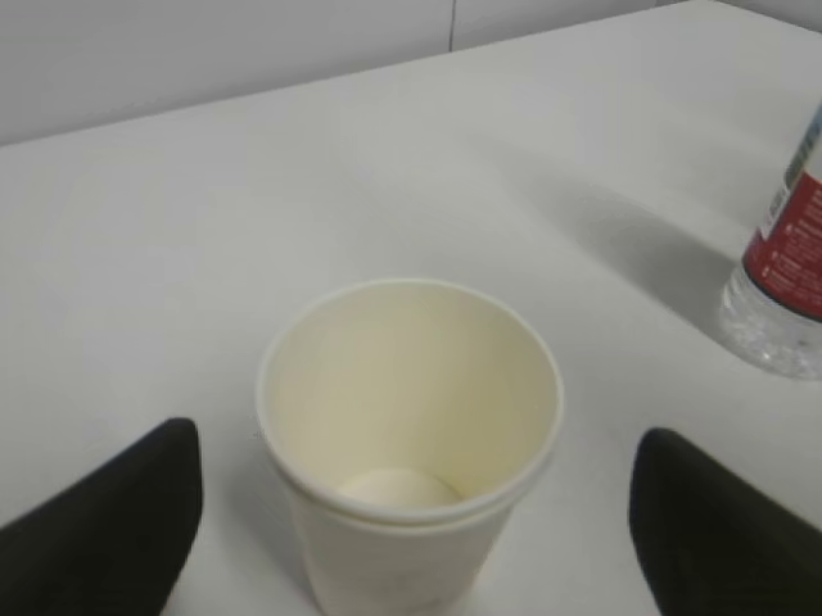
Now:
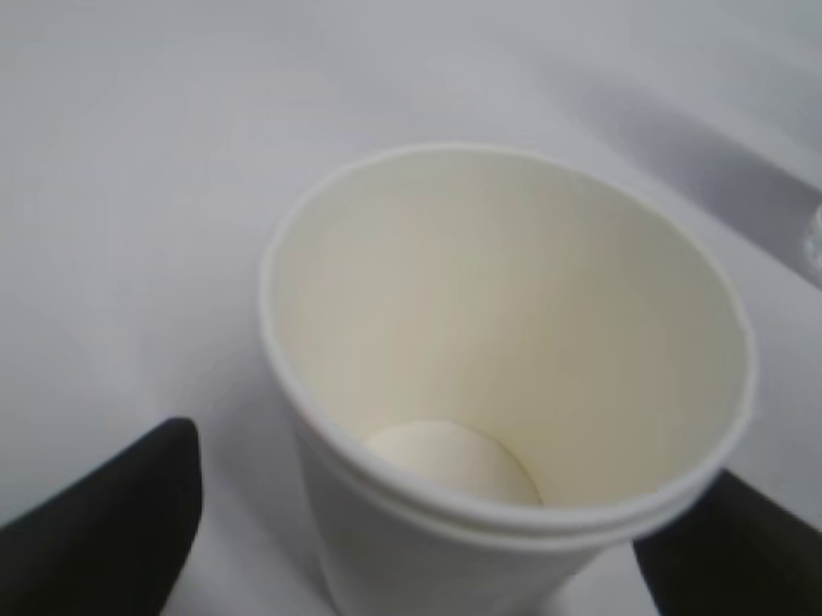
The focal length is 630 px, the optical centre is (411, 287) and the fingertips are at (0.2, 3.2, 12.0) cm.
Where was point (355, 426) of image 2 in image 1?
[329, 471]
